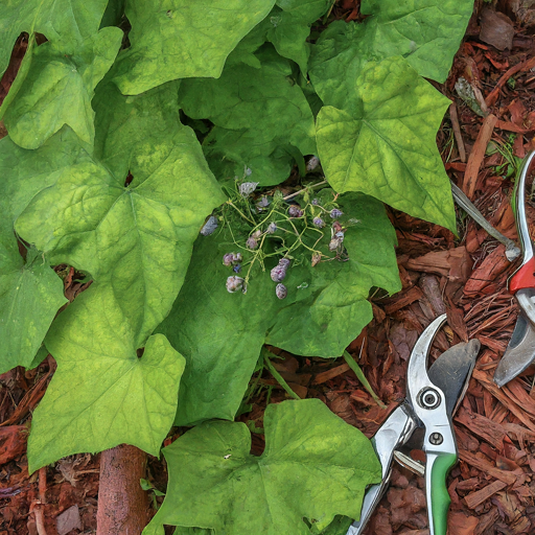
Prompt: I'd like the distance from the camera to the large green leaf at (130, 212). Report lengths in millimeters. Just the number.
Response: 528

Prompt: Looking at this photo, what's the depth of the curved steel blade at (421, 361)? Report lengths in millimeters. Just the number.
Response: 563

Prompt: Need depth of the berry cluster from the camera. Report lengths in millimeters. Just the number.
Response: 570

Prompt: How far does the camera sit from the wood stick at (478, 155)? Report lengths in millimeters. Just the number.
Response: 595

Prompt: Estimate how far from the lens the leaf stem at (363, 378) is. Report lengths in millimeters. Just the number.
Response: 588

